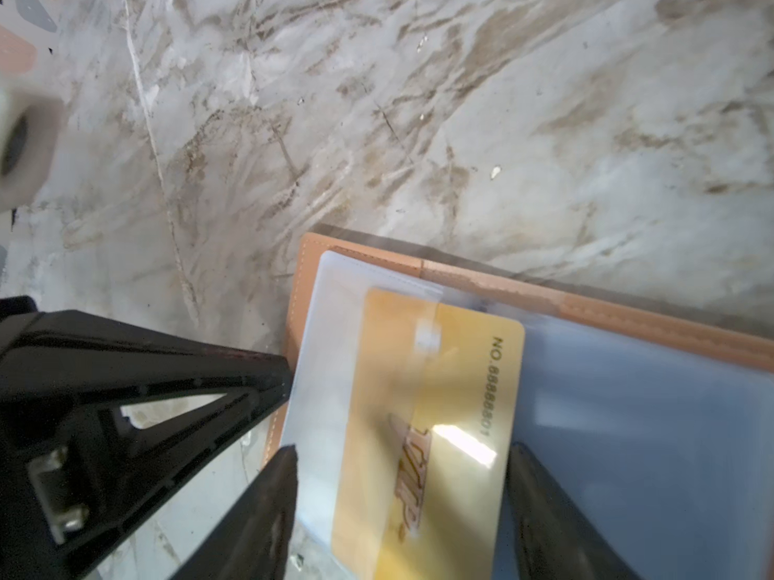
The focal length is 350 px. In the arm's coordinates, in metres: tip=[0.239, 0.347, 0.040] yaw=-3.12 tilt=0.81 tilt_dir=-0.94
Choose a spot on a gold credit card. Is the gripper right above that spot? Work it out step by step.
Gold credit card: at (439, 356)
Going straight down, the gripper lands at: (422, 454)
Gap right in the picture ≈ 0.007 m
Gap up in the picture ≈ 0.026 m
Picture right, in the arm's axes = (cos(yaw), sin(yaw)) = (cos(-3.12), sin(-3.12)) = (-1.000, -0.022)
Picture up, in the arm's axes = (-sin(yaw), cos(yaw)) = (0.022, -1.000)
Move = gap right · picture right + gap up · picture up = 0.007 · (-1.000, -0.022) + 0.026 · (0.022, -1.000) = (-0.006, -0.026) m
Goal = tip + move = (0.239, 0.347) + (-0.006, -0.026) = (0.233, 0.321) m
Distance to move = √((-0.006)² + (-0.026)²) = 0.027 m
Lined up (within 0.02 m)? 0.027 ≥ 0.02, so no
